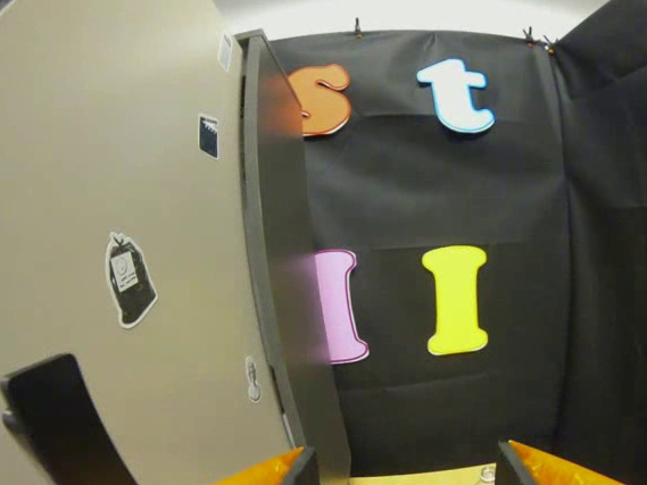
Question: Which lies at a shorter distance from the camera: the spot at pixel (x=633, y=141) or the spot at pixel (x=413, y=466)?
Answer: The spot at pixel (x=633, y=141)

Question: Compute the depth difference, the spot at pixel (x=548, y=216) minus the spot at pixel (x=616, y=260). I need it in centimeters.
Answer: 17.0 cm

Question: how far away is the spot at pixel (x=548, y=216) from the spot at pixel (x=499, y=101)
I need it in centimeters.
Answer: 37.7 cm

